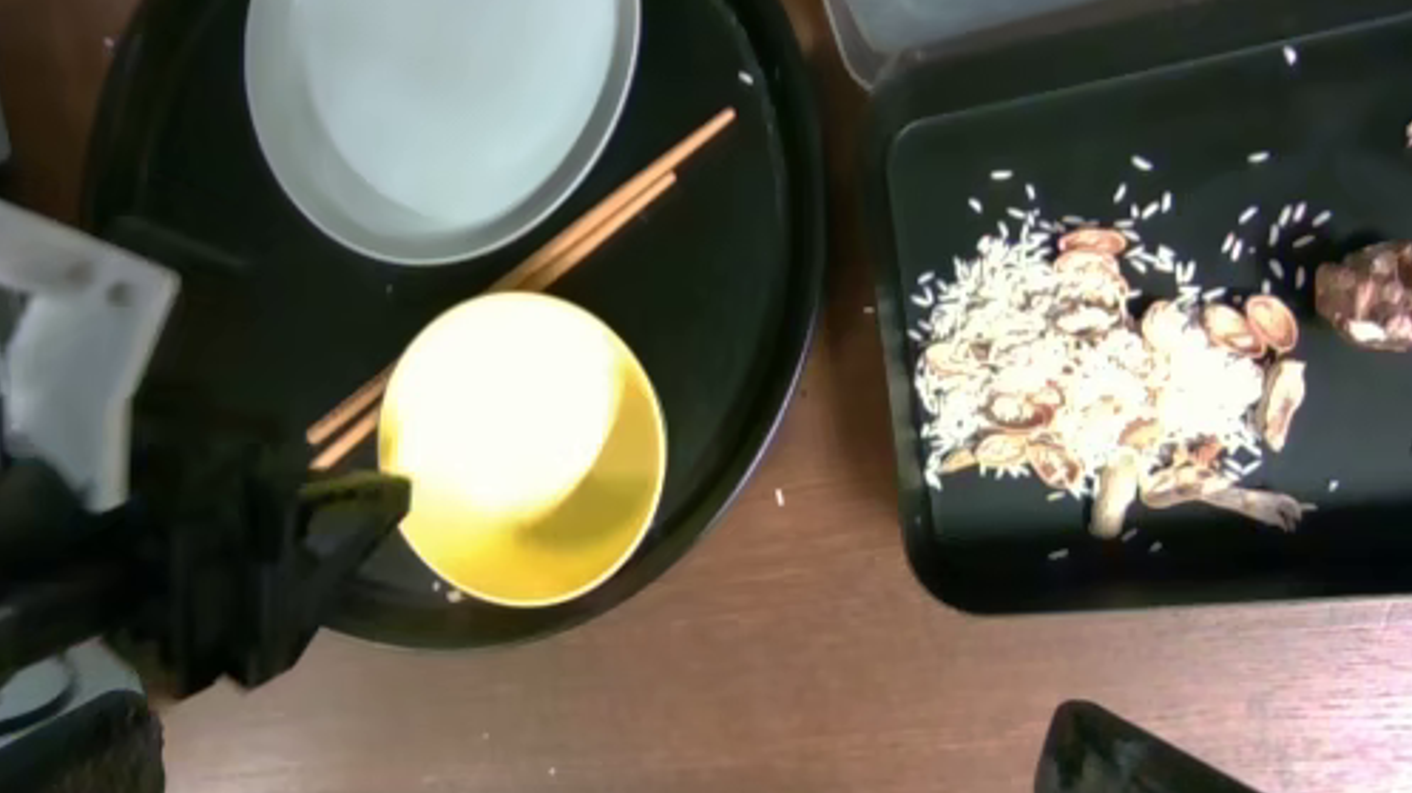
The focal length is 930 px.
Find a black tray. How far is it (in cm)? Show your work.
Location: (1174, 86)
Opposite edges: (1185, 9), (1215, 602)
Size in pixels = √((1215 - 1185)² + (602 - 9)²) = 594 px
Actual size ≈ 19.8 cm
Distance from the camera = focal length × actual size / size in pixels = 930 × 19.8 / 594 = 31.0 cm
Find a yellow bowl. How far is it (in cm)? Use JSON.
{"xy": [524, 424], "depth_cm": 39.8}
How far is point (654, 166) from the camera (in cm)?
37.2
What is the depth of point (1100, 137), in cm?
32.3
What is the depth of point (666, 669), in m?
0.389
